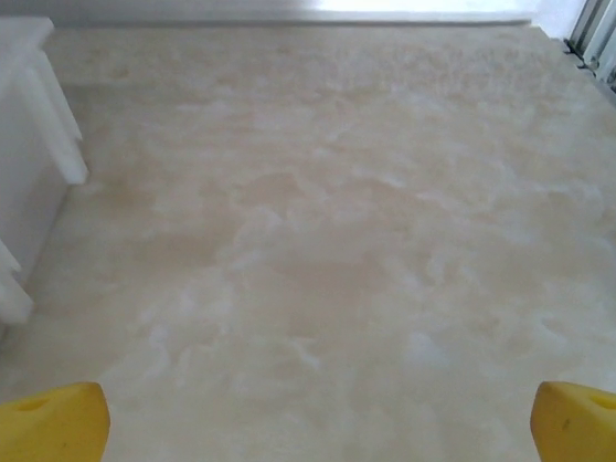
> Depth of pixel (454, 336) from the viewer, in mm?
Approximately 188mm
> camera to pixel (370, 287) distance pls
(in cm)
Approximately 20.5cm
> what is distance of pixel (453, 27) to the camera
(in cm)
Approximately 41.4cm
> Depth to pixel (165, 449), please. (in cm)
Approximately 15.6cm
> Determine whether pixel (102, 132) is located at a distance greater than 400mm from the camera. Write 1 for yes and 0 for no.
0
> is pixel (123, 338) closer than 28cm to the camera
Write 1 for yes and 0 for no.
1
